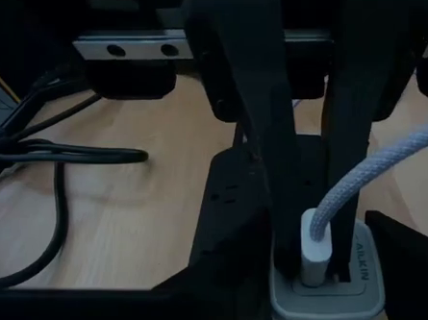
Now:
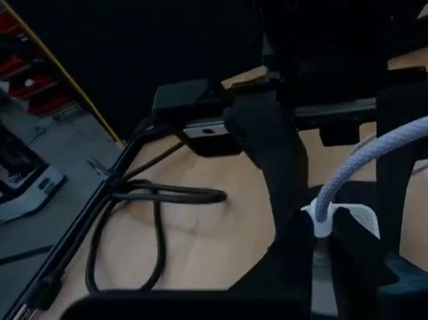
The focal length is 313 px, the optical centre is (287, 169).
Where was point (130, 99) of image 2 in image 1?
[35, 54]
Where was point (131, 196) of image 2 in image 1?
[21, 157]
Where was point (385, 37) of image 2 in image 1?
moved
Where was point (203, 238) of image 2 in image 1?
[117, 206]
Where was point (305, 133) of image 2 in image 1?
hidden
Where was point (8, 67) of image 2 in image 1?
out of view
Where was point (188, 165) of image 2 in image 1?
[104, 124]
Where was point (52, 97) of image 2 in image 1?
out of view
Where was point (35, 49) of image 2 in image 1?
out of view
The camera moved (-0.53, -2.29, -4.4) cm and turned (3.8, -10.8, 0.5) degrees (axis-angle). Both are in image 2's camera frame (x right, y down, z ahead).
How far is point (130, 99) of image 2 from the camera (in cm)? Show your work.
Match in image 1: (35, 54)
Lens distortion: small
Corrected for the turn = (35, 54) rotated by (-3.8, 10.8, -0.5) degrees = (123, 91)
Disparity in y = 91 - 99 = -8 px, too small to triangulate
Depth by eye ≈ 120.7 cm
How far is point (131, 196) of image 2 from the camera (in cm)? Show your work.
Match in image 1: (21, 157)
Lens distortion: too large to triangulate
Depth by eye ≈ 42.7 cm
